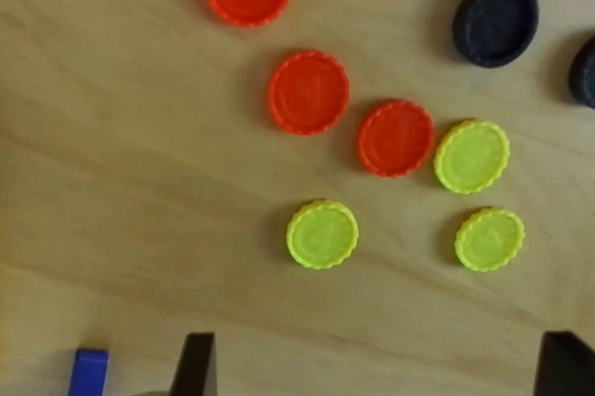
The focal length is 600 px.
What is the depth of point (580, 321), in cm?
32.6
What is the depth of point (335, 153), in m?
0.25
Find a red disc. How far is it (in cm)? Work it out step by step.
Pixel: (308, 89)
Opposite edges: (308, 51), (308, 134)
Apparent size = 134 - 51 = 83 px
True size: about 3.1 cm
Distance = focal length * true size / apparent size = 600 * 3.1 / 83 = 22.4 cm
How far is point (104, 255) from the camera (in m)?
0.26
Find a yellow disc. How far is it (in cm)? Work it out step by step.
Pixel: (473, 155)
Opposite edges: (444, 184), (500, 128)
Apparent size = sqrt((500 - 444)^2 + (184 - 128)^2) = 79 px
True size: about 3.2 cm
Distance = focal length * true size / apparent size = 600 * 3.2 / 79 = 24.3 cm
